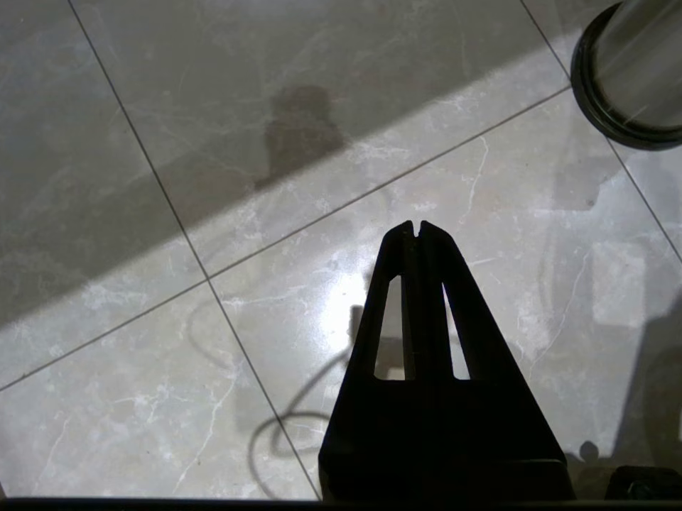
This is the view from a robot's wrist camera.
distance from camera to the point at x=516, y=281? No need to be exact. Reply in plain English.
Its depth is about 65 cm.
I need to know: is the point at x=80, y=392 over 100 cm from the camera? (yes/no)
no
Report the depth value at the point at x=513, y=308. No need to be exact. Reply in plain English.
64 cm from the camera.
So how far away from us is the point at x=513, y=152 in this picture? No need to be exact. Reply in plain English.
Depth: 67 cm.
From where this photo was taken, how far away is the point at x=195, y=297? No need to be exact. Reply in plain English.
About 68 cm.
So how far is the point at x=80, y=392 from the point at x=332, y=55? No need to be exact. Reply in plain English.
Just about 62 cm.
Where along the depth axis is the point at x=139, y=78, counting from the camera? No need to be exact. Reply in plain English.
Its depth is about 73 cm.
